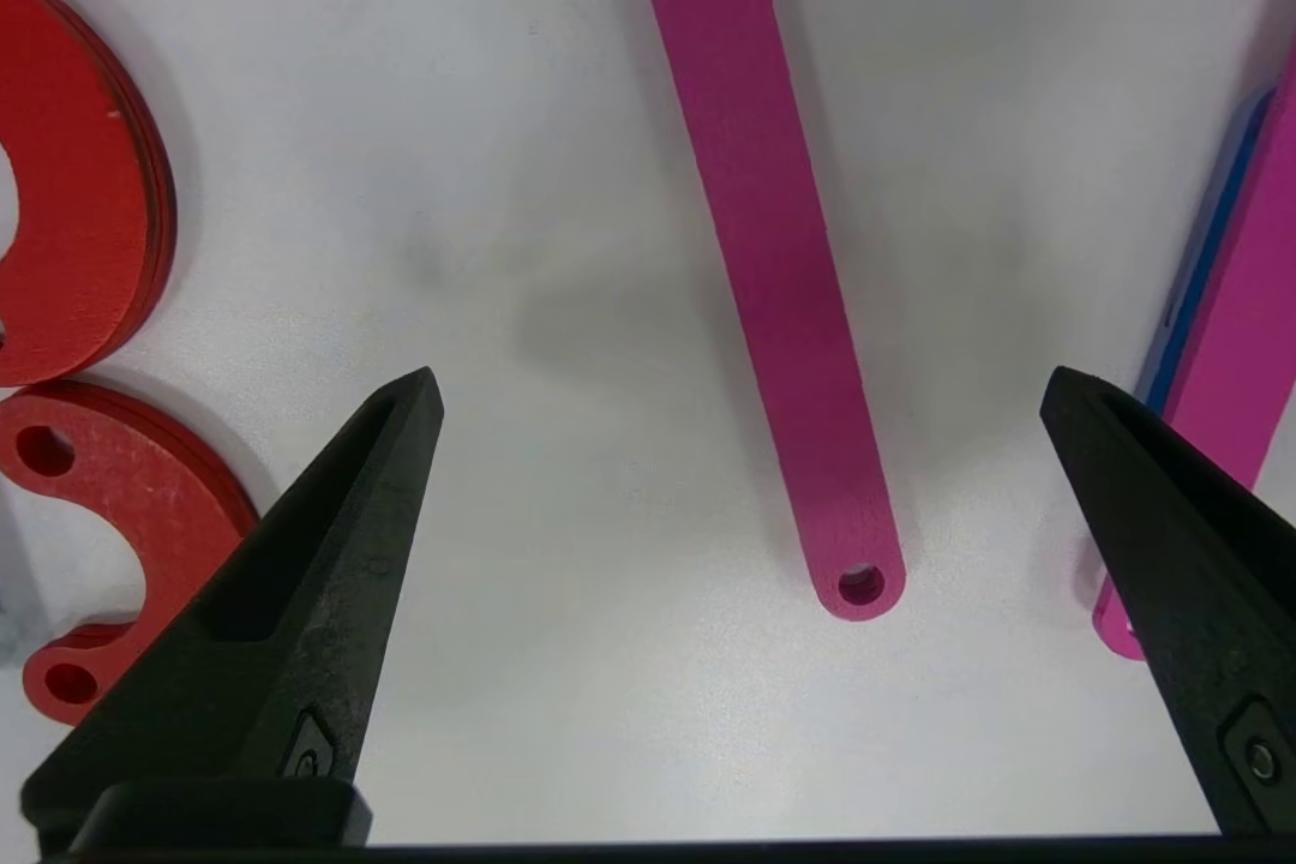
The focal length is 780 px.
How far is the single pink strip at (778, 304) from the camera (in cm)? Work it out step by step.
Actual span ≈ 1.8 cm
Edges: (738, 316), (840, 288)
Span in the image = sqrt((840 - 738)^2 + (316 - 288)^2) = 106 px
Depth = focal length * actual span / span in the image = 780 * 1.8 / 106 = 13.2 cm
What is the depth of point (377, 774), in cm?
17.1
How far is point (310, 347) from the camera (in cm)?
14.1
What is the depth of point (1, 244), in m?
0.13
